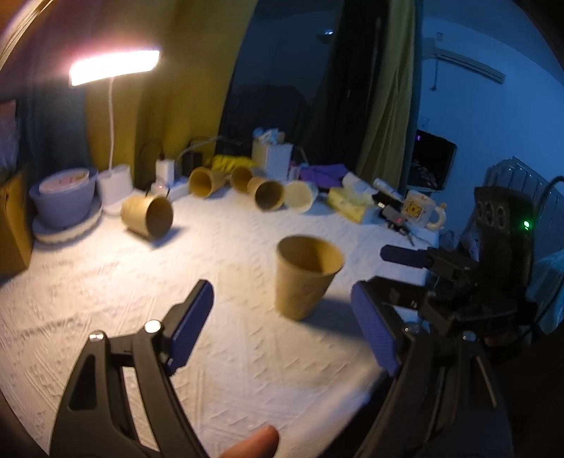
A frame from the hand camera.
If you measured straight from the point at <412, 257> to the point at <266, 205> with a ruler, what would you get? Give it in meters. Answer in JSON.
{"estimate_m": 0.345}
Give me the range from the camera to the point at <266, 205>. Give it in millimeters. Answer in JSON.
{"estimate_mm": 489}
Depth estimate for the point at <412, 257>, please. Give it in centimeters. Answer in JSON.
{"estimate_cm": 20.5}
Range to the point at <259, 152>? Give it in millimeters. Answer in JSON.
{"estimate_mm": 623}
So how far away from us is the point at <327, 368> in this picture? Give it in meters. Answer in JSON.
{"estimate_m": 0.188}
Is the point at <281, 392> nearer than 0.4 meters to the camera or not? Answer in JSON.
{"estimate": true}
